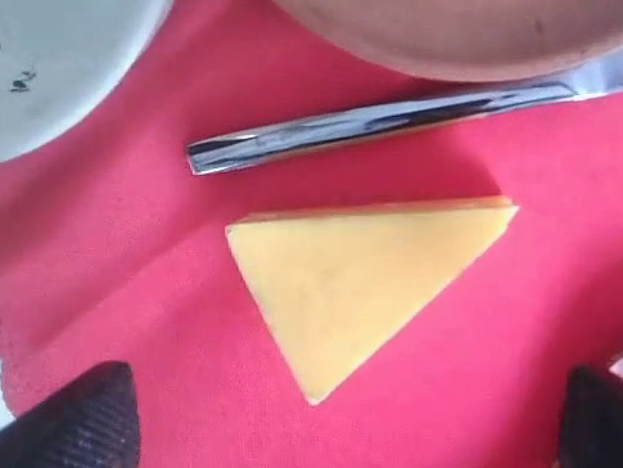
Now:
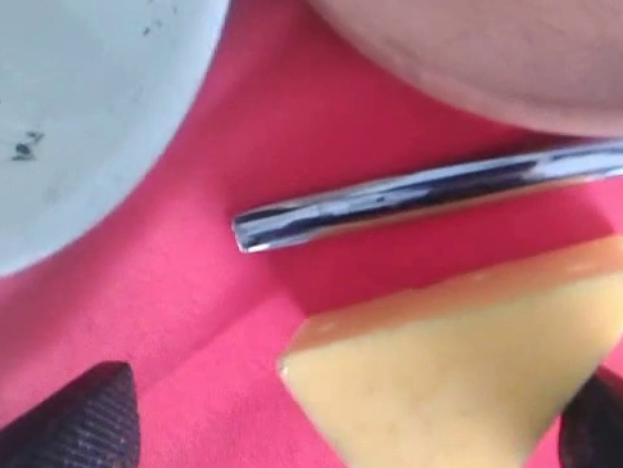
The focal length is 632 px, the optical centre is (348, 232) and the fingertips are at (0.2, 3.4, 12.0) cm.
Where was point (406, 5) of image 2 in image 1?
out of view
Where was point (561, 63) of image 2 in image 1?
[434, 26]
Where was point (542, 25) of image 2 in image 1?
out of view
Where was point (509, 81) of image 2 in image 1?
[396, 38]
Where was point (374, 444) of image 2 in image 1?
[288, 307]
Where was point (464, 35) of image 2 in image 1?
[364, 3]
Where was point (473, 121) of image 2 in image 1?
[375, 71]
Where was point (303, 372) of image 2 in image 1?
[247, 240]
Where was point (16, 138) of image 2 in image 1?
[14, 76]
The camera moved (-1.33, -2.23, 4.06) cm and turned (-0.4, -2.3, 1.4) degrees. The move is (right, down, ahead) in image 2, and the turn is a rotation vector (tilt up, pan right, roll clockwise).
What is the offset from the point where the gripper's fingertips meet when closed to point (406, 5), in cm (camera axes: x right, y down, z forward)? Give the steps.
In image 1: out of view, so can't triangulate
Estimated depth ≈ 12.8 cm
Right of the camera = (x - centre x) * depth / focal length = (406 - 348) * 12.8 / 632 = 1.2 cm
Down from the camera = (y - centre y) * depth / focal length = (5 - 232) * 12.8 / 632 = -4.6 cm
From the fingertips = (right, down, depth) - fingertips = (1.2, -4.6, 12.8) - (0.2, 3.4, 12.0) = (1.0, -8.0, 0.8) cm
Between the fingers? no
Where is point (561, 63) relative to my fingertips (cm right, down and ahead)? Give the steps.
In image 1: (434, 26)
Lens distortion: small
Corrected for the turn = (434, 26) rotated by (0.4, 2.3, -1.4) degrees = (455, 17)
Shift in x = 455 - 561 = -106 px
Pixels from centre = 455 - 348 = 107 px
Depth = (focal length * move right - pixels from centre * move ahead) / shift = (632 * (-1.33) - 107 * 4.06) / (-106) = (-840.56 - 434.42) / (-106) = -1274.98 / (-106) = 12.0 cm
Right of the camera = (x - centre x) * depth / focal length = (561 - 348) * 12.0 / 632 = 4.0 cm
Down from the camera = (y - centre y) * depth / focal length = (63 - 232) * 12.0 / 632 = -3.2 cm
From the fingertips = (right, down, depth) - fingertips = (4.0, -3.2, 12.0) - (0.2, 3.4, 12.0) = (3.8, -6.6, 0.0) cm
Between the fingers? no
